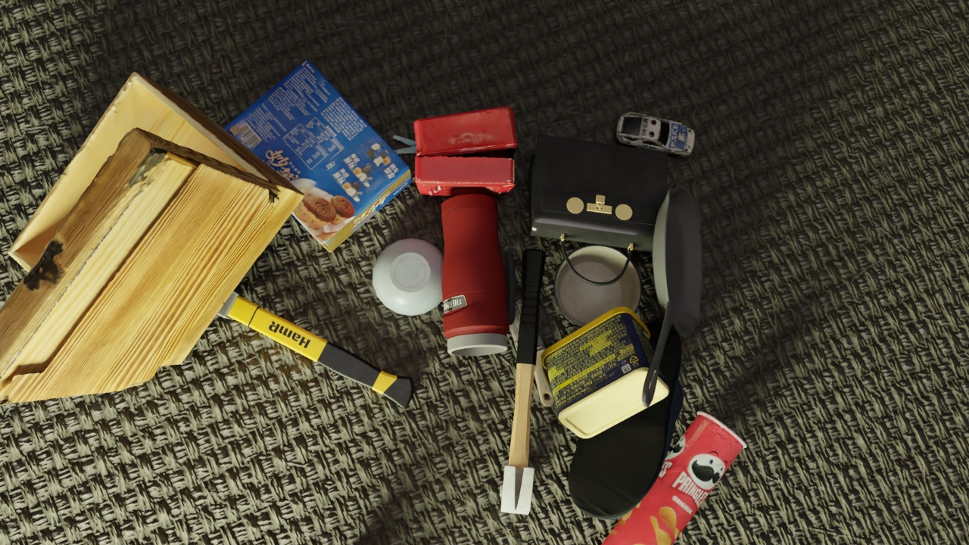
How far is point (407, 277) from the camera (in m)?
0.91
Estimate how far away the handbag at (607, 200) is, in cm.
90.4
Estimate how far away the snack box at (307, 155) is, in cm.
93.0
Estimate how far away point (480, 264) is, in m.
0.87
